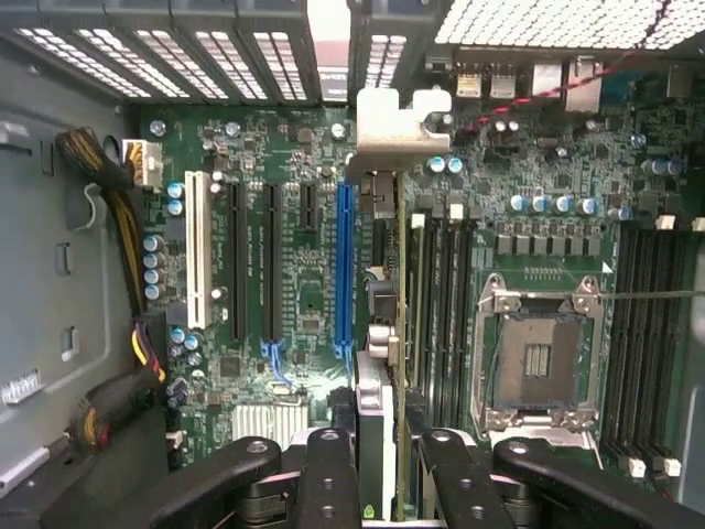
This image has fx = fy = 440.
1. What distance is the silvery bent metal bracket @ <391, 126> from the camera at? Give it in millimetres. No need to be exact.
116 mm
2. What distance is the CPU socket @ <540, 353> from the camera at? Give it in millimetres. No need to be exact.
258 mm
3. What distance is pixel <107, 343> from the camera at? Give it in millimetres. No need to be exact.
226 mm
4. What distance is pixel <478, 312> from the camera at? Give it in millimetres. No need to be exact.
254 mm
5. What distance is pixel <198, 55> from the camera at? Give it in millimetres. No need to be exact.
166 mm
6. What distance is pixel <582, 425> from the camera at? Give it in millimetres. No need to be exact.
260 mm
